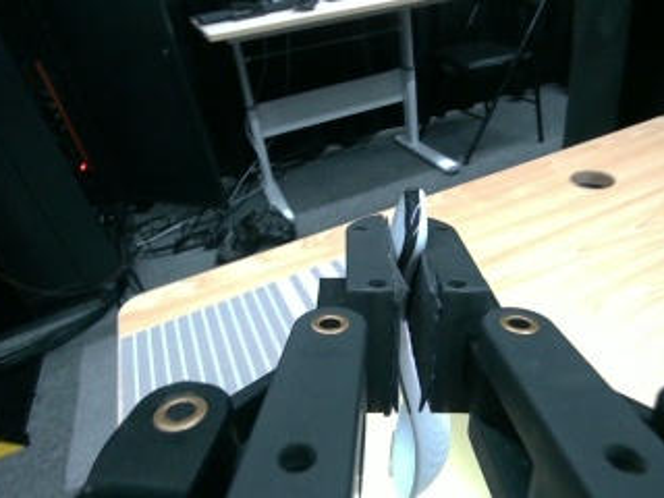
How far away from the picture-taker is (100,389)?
129.9 centimetres

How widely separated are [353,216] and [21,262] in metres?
1.132

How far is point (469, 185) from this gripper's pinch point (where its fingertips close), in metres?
0.485

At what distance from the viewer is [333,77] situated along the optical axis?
7.257ft

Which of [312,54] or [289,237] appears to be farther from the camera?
[312,54]

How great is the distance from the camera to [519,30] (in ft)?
7.579

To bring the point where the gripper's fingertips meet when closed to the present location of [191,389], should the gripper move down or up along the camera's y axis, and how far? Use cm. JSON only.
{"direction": "down", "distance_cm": 1.7}

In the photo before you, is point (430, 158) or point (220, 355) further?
point (430, 158)

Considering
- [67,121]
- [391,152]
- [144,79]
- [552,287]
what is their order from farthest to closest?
1. [391,152]
2. [67,121]
3. [144,79]
4. [552,287]

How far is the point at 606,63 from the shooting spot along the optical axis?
1.358m

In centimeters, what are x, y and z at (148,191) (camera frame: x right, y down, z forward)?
(-79.5, -24.8, 201.5)

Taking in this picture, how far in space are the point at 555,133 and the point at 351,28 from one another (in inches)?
43.57

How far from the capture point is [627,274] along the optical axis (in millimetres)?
384

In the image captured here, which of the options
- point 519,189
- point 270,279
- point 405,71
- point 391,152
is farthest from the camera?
point 391,152

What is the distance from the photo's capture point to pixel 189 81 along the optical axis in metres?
1.562

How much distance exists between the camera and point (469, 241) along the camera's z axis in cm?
46.3

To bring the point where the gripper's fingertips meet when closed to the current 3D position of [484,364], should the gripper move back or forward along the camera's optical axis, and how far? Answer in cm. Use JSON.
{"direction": "back", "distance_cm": 3.9}

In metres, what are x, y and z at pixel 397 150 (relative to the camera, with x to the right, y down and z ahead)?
(0.340, -0.508, 2.307)

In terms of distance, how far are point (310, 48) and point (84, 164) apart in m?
1.110

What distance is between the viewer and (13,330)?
1.542 meters

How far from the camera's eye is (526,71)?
2385mm

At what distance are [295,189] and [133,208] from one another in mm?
773

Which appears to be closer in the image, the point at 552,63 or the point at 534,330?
the point at 534,330

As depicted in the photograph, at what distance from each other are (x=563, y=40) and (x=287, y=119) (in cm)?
166.4

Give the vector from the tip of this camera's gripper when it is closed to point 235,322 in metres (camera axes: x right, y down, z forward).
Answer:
(-0.105, 0.066, 0.311)

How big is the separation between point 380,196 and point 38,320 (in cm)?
133.1

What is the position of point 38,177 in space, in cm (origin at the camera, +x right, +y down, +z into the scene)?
(-86.1, -21.1, 137.6)
